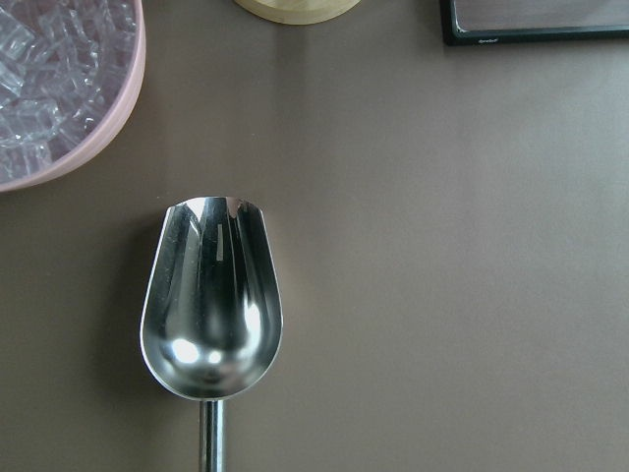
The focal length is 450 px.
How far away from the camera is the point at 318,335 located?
36.6 centimetres

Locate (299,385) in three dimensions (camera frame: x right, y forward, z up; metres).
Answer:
(-0.013, 0.363, -0.121)

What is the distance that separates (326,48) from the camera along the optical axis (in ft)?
1.228

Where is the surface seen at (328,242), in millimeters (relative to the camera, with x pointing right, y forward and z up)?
(11, 369, -6)

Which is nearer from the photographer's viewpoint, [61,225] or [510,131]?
[61,225]

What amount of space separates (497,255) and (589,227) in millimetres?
86

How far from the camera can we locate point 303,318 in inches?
14.38

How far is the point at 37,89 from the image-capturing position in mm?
297

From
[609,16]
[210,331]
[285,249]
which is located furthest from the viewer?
[609,16]

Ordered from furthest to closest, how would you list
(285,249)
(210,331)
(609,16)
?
(609,16)
(285,249)
(210,331)

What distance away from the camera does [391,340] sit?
0.371 meters

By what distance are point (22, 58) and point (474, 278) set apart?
0.371 m

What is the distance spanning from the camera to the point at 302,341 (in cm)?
36.5

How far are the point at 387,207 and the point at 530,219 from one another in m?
0.123

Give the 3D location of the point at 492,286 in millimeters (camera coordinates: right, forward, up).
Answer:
(148, 380, -44)

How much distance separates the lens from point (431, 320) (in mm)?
375

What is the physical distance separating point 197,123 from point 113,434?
0.250 meters

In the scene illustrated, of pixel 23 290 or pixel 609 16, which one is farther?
pixel 609 16

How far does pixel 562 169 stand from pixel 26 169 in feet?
1.326

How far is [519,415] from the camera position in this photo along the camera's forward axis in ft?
1.242

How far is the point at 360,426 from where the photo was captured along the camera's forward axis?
14.42 inches

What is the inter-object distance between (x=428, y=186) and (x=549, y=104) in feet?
0.426
